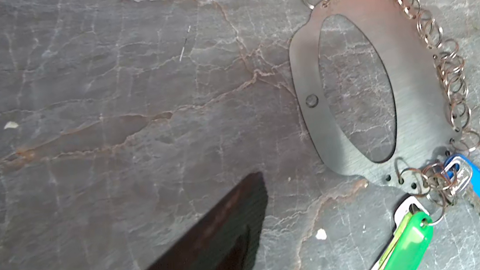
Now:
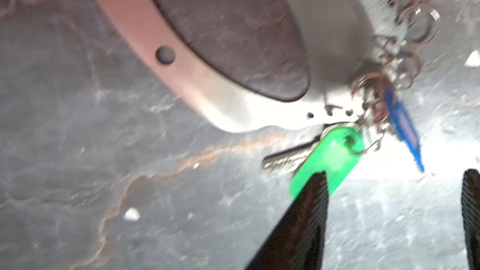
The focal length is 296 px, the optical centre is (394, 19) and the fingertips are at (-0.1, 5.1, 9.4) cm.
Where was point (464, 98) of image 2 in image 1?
out of view
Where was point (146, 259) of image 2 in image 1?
out of view
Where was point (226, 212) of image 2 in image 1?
[388, 225]
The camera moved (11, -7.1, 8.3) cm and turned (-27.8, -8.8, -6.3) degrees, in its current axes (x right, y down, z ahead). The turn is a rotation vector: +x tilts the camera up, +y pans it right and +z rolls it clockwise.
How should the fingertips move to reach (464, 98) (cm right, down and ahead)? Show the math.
Same point in image 1: out of view, so can't triangulate
Estimated depth ≈ 16.8 cm
Right of the camera ≈ 4.0 cm
Down from the camera ≈ 4.2 cm
From the fingertips = (right, down, depth) − fingertips = (4.0, 4.2, 16.8) − (-0.1, 5.1, 9.4) = (4.1, -0.9, 7.4) cm
If I closed now, would that point be between the fingertips? no
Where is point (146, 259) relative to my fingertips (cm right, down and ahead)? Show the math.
Same point in image 1: out of view, so can't triangulate
Estimated depth ≈ 15.0 cm
Right of the camera ≈ -12.7 cm
Down from the camera ≈ 11.5 cm
From the fingertips = (right, down, depth) − fingertips = (-12.7, 11.5, 15.0) − (-0.1, 5.1, 9.4) = (-12.6, 6.4, 5.6) cm
If I closed now, would that point be between the fingertips? no
